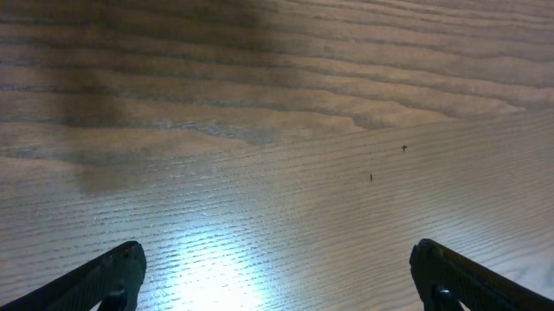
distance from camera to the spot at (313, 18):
18.2 cm.
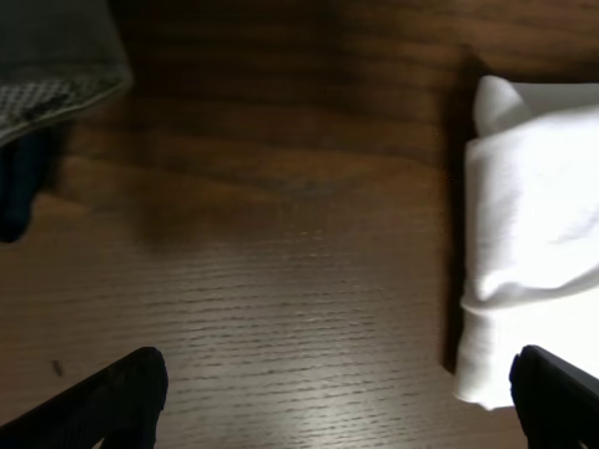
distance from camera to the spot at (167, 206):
16.7 cm.
